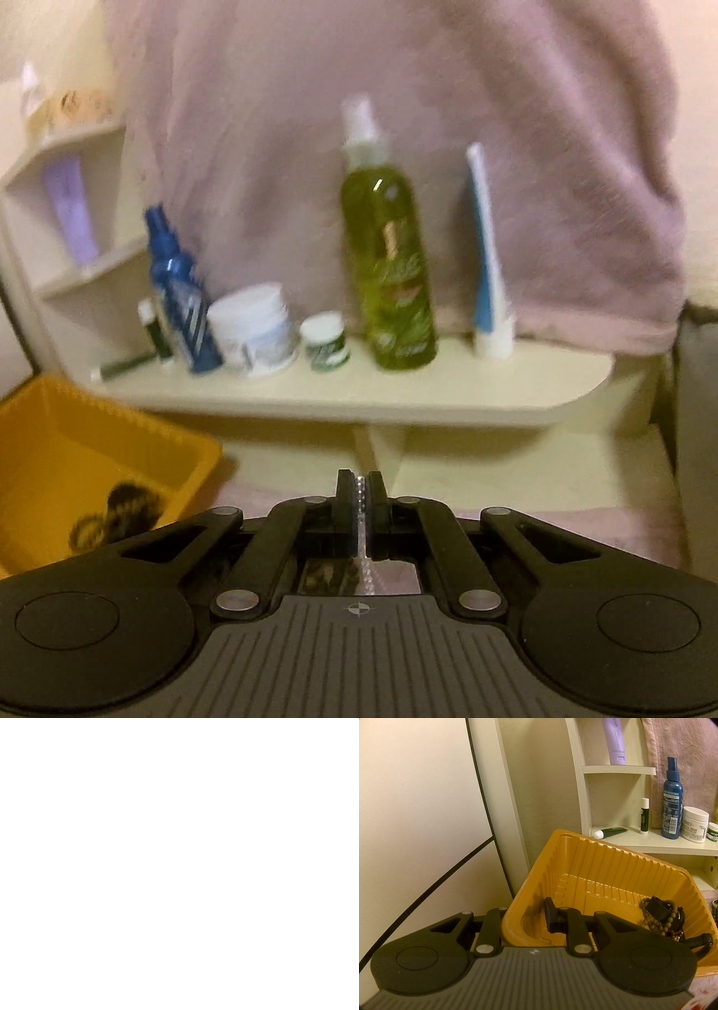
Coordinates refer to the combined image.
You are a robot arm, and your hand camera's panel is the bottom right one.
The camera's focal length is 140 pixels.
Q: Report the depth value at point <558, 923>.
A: 9.2 centimeters.
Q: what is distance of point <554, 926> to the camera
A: The camera is 9.3 centimeters from point <554, 926>.
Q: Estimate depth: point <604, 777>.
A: It's 32.0 centimeters away.
